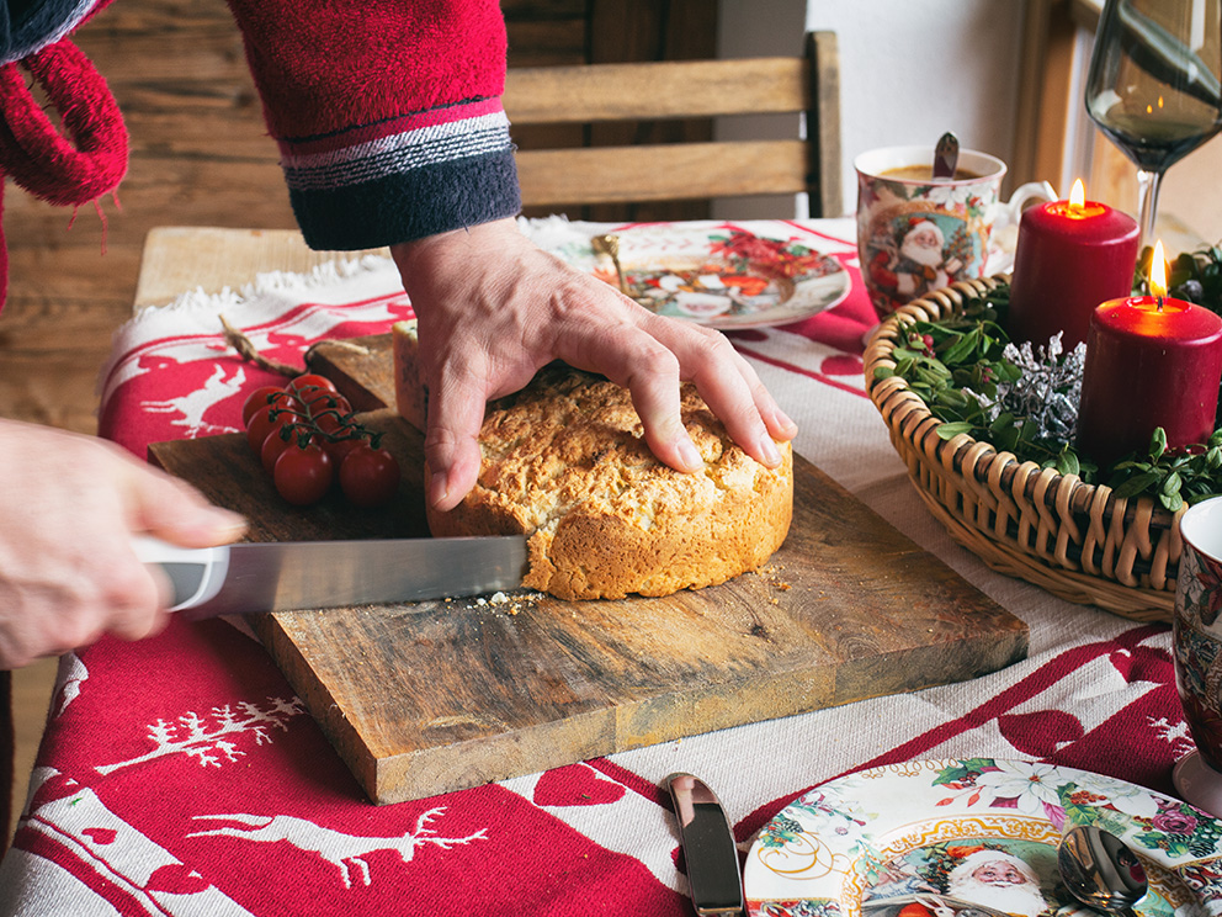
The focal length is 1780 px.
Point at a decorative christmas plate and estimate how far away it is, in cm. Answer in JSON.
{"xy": [718, 273], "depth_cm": 115.8}
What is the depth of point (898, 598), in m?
0.784
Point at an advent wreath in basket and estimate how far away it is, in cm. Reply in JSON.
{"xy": [1024, 492], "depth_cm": 74.7}
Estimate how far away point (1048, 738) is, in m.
0.711
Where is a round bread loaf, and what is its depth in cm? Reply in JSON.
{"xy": [617, 494], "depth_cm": 78.8}
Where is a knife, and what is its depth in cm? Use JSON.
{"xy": [333, 571], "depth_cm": 75.2}
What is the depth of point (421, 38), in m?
0.826
